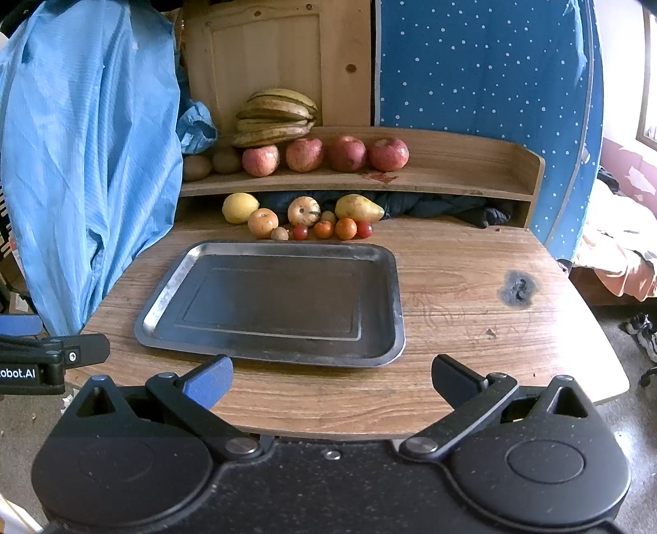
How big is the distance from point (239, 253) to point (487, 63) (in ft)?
1.766

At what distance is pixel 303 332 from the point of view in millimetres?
318

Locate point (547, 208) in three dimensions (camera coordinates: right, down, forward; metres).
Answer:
(0.454, -0.159, 0.520)

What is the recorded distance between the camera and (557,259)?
0.577 metres

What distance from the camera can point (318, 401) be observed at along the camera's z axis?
25.5 cm

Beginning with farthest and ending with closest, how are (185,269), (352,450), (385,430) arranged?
(185,269)
(385,430)
(352,450)

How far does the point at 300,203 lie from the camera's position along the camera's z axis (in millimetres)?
464

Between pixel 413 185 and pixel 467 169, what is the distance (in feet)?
0.503

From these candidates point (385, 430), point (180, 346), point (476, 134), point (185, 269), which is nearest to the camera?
point (385, 430)

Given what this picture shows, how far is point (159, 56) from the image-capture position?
1.209 ft

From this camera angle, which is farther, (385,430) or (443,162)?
(443,162)

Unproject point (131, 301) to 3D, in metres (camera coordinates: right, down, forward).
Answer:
(-0.273, 0.024, 0.353)

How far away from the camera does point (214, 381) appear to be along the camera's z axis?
10.4 cm

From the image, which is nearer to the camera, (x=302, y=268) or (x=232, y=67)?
(x=302, y=268)

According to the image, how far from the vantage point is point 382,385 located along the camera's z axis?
0.872 ft

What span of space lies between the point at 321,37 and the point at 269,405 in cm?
54.8

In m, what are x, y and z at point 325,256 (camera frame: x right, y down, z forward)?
(-0.010, -0.037, 0.419)

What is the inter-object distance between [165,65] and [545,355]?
731 millimetres

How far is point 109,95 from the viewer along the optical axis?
0.282 metres

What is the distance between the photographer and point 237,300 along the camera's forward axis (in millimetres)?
356

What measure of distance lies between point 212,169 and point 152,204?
141 mm

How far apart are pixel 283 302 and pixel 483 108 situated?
19.55 inches

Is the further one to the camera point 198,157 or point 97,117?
point 198,157
